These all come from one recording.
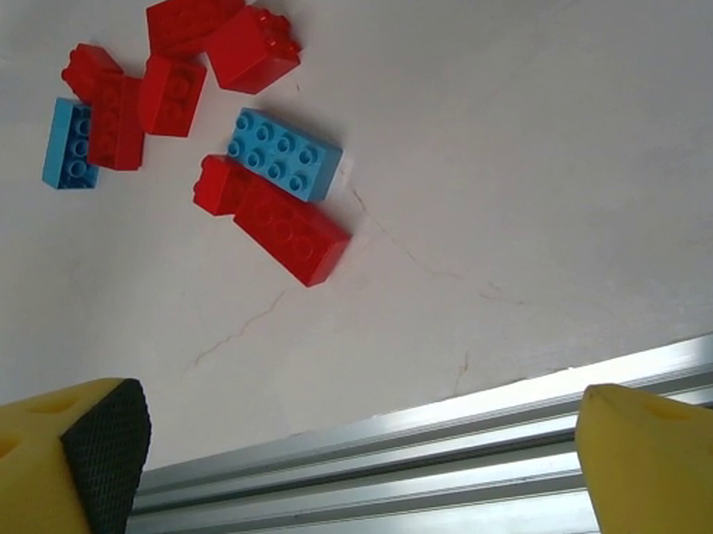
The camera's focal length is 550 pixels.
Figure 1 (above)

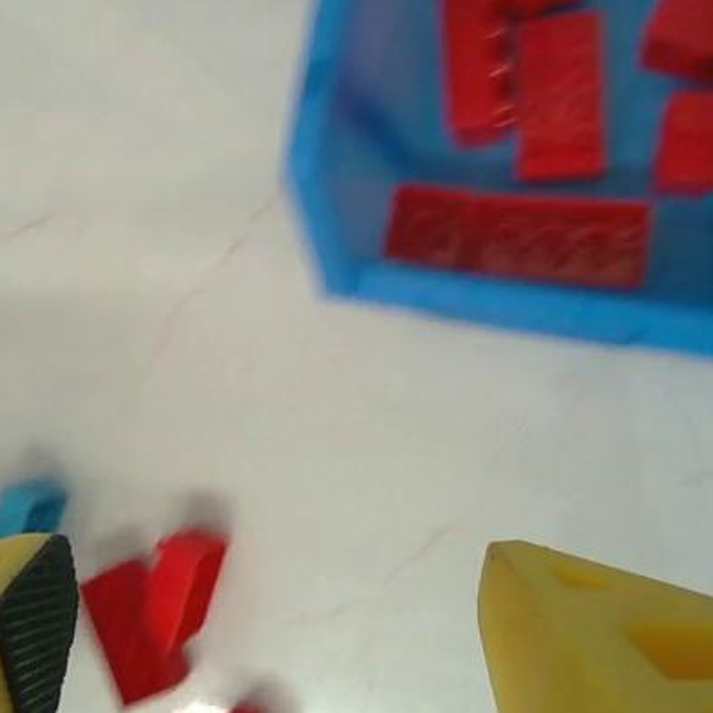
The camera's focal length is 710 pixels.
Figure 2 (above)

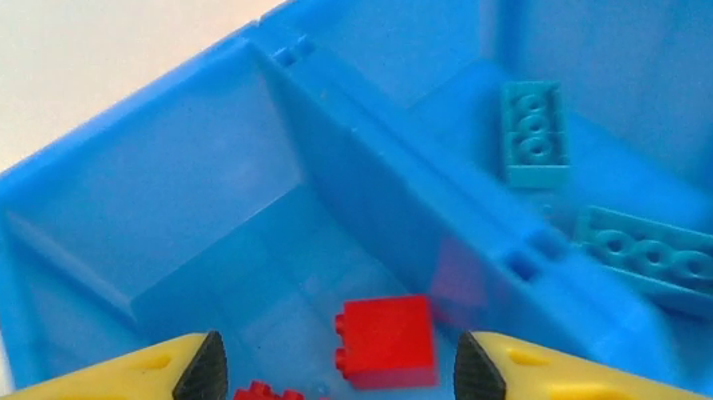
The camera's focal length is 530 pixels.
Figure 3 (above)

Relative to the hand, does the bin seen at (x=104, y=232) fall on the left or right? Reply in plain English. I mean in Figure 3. Left, as far as I can tell.
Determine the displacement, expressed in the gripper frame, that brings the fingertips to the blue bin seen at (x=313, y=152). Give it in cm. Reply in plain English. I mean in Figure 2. It needs 1.3 centimetres right, 1.7 centimetres up and 15.7 centimetres forward.
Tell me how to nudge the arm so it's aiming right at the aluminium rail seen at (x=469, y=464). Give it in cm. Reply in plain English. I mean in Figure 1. Shift 5.9 centimetres right and 17.9 centimetres down.
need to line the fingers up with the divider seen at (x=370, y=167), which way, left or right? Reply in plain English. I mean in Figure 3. The divider seen at (x=370, y=167)? right.
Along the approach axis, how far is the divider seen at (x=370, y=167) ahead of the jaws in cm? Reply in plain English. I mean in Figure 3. 11.5 centimetres forward.
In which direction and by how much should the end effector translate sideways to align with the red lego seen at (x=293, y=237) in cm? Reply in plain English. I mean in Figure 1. Around 3.7 centimetres left.
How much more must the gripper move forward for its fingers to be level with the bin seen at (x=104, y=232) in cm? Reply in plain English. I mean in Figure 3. 15.0 centimetres from the fingertips.
